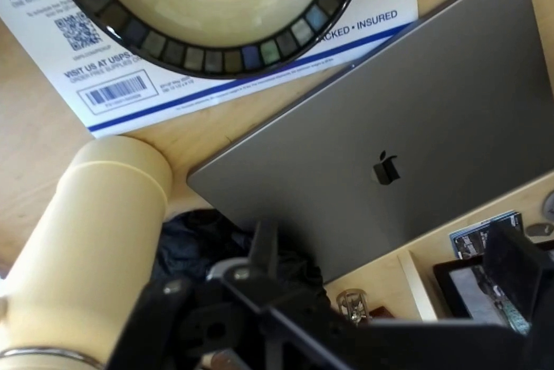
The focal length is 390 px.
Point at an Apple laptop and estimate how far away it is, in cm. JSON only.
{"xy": [400, 116], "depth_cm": 38.3}
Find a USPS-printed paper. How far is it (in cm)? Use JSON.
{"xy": [120, 95], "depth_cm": 33.3}
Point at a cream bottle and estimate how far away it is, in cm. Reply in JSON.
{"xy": [104, 238], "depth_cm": 26.9}
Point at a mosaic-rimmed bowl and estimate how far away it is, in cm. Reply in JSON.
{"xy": [214, 39], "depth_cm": 30.2}
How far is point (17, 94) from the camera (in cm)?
32.3
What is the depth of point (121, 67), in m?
0.319
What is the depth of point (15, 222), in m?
0.410
